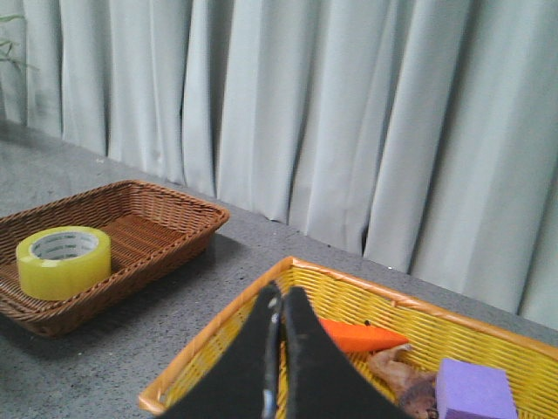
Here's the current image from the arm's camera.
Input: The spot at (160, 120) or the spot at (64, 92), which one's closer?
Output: spot at (160, 120)
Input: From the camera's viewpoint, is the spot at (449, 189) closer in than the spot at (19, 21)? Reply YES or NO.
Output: YES
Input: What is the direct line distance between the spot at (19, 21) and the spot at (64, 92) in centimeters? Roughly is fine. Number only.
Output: 24
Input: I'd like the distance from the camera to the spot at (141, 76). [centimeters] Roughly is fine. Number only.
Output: 90
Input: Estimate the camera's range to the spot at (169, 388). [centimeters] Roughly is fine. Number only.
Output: 37
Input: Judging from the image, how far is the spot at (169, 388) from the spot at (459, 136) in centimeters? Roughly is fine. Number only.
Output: 50
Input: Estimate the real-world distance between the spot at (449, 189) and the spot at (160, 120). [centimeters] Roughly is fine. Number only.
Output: 58
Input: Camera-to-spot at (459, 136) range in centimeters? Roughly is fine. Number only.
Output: 62
